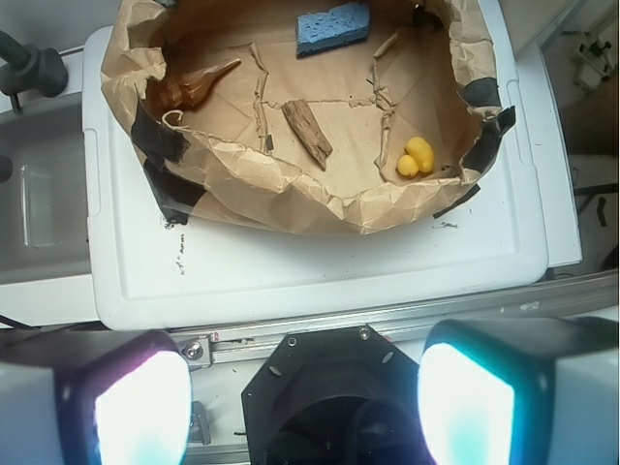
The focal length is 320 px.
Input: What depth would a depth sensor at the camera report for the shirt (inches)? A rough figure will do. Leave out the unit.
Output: Not in view.
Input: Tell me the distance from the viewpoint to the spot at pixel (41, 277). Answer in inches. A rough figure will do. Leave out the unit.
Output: 13
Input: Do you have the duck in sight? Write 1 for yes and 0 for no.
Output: 1
